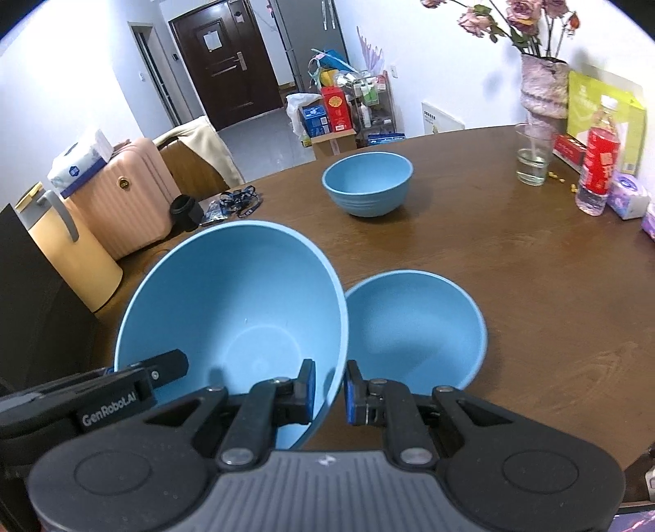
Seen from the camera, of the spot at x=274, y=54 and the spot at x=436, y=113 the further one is the spot at x=274, y=54.
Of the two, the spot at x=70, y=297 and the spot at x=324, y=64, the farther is the spot at x=324, y=64.
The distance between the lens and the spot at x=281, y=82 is 3.8 meters.
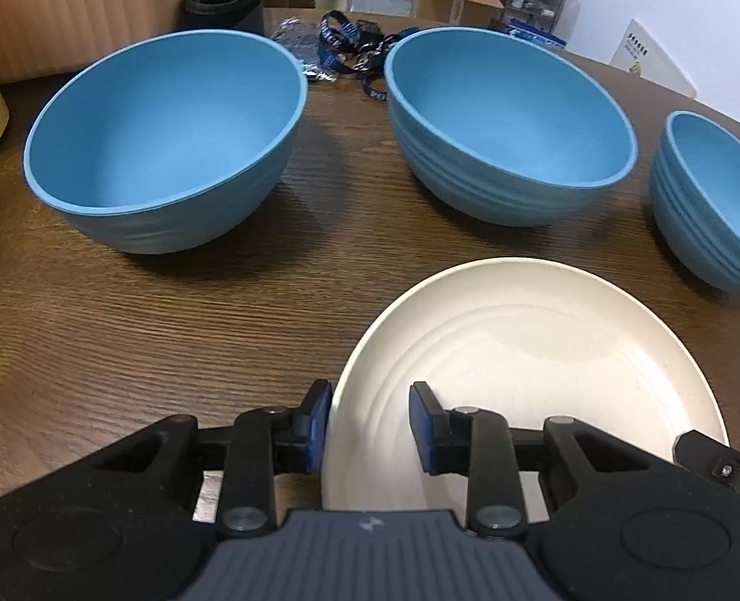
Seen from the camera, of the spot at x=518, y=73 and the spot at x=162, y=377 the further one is the spot at x=518, y=73.
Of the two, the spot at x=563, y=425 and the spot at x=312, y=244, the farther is the spot at x=312, y=244.
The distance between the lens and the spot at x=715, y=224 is 0.2 meters.
